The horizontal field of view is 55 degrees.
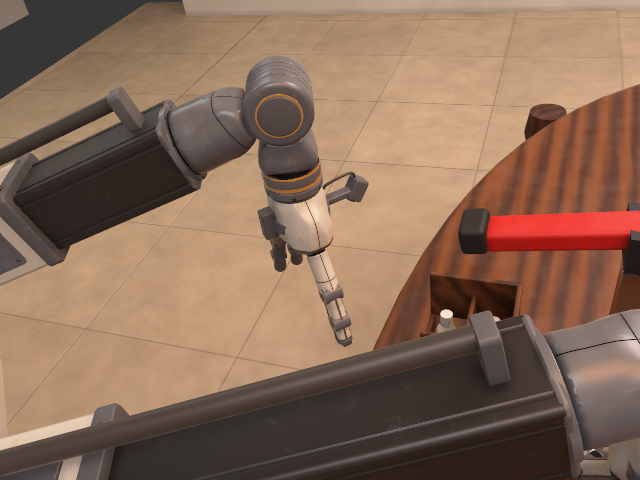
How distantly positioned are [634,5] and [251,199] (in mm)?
2890

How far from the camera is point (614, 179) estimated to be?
4.031 feet

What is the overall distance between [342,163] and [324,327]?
1.06 m

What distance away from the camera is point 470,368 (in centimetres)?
34.1

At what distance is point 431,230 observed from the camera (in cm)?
244.7

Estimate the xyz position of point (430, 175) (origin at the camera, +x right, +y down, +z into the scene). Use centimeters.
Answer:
(49.6, -29.0, 275.2)

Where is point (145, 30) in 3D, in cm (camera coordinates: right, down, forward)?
(-138.0, -165.7, 484.6)

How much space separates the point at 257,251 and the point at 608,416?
2.20m

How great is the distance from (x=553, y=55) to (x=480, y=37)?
0.52 m

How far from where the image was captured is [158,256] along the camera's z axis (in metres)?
2.54

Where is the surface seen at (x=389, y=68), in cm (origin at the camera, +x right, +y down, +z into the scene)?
(42.0, -103.6, 370.3)

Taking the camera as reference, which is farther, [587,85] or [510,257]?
[587,85]

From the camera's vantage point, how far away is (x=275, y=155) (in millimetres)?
568

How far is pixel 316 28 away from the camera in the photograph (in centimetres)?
439.7

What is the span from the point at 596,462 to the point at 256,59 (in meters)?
3.91

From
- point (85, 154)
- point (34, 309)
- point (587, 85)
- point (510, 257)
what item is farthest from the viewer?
point (587, 85)

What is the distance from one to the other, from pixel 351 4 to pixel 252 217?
250.3 cm

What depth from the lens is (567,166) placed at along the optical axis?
128.4 cm

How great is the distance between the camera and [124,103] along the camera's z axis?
1.805 ft

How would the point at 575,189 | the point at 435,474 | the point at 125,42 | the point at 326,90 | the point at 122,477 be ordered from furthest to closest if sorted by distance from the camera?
the point at 125,42 > the point at 326,90 > the point at 575,189 > the point at 122,477 > the point at 435,474

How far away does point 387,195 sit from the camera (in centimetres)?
267.3

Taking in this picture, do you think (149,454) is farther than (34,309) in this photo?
No

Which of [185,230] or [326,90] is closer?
[185,230]
